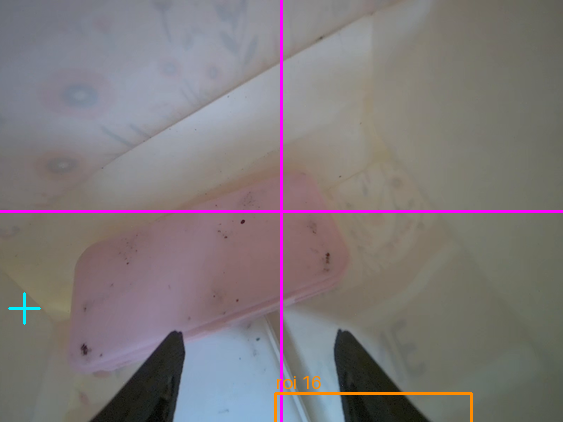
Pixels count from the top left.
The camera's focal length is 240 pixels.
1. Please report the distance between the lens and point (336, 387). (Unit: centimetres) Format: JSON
{"result_cm": 19.6}
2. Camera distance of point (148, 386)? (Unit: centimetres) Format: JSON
{"result_cm": 6.5}
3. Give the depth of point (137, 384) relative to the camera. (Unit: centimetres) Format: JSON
{"result_cm": 6.3}
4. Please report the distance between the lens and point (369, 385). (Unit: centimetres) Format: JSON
{"result_cm": 7.1}
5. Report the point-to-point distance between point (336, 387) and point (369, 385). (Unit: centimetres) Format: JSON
{"result_cm": 15.3}
